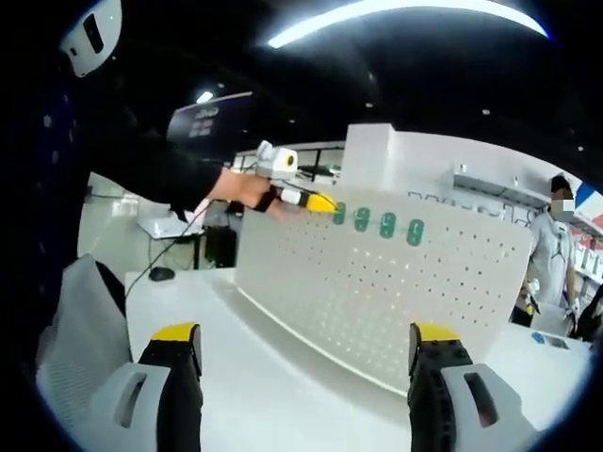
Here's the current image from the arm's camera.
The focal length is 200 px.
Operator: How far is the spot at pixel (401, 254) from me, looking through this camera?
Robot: Looking through the camera, the spot at pixel (401, 254) is about 0.31 meters away.
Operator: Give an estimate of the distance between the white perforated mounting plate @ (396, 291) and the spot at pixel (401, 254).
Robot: distance from the white perforated mounting plate @ (396, 291) to the spot at pixel (401, 254) is roughly 0.07 meters
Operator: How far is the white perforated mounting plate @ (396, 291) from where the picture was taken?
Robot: The camera sees the white perforated mounting plate @ (396, 291) at a depth of 0.31 meters.
